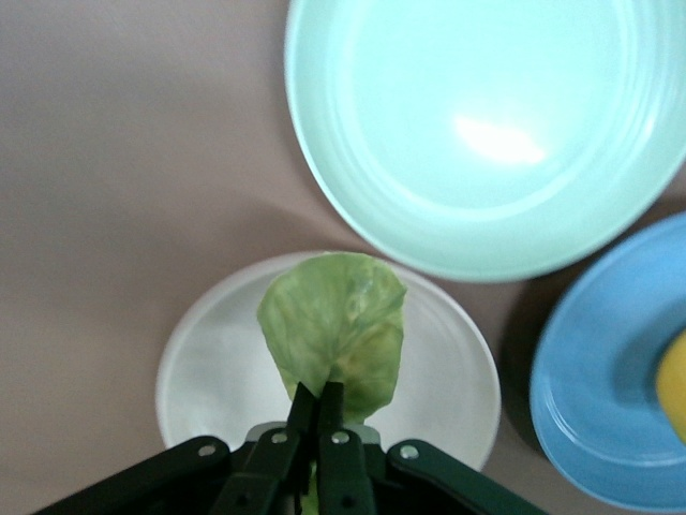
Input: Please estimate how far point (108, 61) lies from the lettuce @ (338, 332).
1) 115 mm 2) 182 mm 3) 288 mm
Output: 2
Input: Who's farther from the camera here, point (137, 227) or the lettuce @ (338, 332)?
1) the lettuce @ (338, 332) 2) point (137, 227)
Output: 2
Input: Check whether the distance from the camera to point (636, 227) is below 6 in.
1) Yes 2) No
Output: 2
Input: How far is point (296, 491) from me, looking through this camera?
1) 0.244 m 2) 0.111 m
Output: 2
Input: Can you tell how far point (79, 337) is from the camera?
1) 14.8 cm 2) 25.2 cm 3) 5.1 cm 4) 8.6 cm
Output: 2
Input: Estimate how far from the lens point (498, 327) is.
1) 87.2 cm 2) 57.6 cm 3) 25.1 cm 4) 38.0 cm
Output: 3
